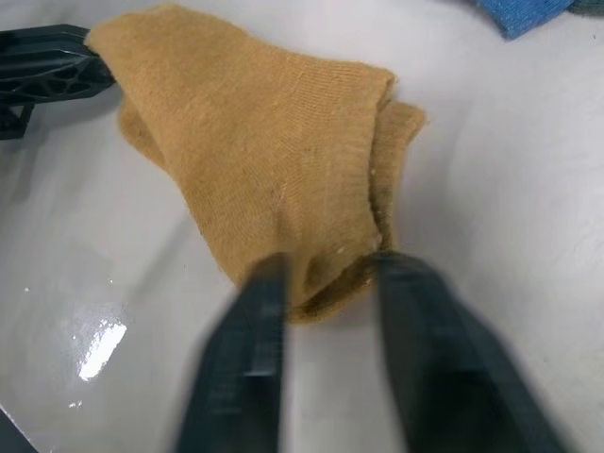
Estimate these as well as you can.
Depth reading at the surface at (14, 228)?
Estimated at 196 mm.
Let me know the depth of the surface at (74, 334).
Estimated at 160 mm.
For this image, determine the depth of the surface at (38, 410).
The camera is 152 mm from the surface at (38, 410).
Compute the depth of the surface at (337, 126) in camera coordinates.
Around 125 mm.
